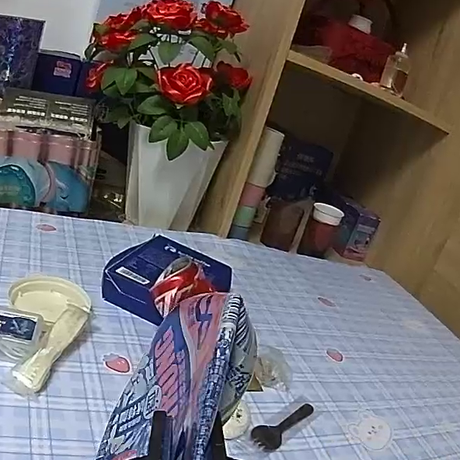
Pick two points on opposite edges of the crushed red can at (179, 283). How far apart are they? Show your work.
Physical size: about 6.0 cm
Endpoints: (152, 297), (203, 271)
Apparent size = sqrt((203 - 152)^2 + (297 - 271)^2) = 57 px
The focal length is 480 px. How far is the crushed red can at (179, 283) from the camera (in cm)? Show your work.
Distance from the camera = focal length * physical size / apparent size = 480 * 6.0 / 57 = 50.5 cm
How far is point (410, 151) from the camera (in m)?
0.949
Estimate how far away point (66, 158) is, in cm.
72.2
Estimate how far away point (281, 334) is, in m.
0.617
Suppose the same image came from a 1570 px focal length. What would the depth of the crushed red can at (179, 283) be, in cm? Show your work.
Distance from the camera = focal length * physical size / apparent size = 1570 * 6.0 / 57 = 165.3 cm
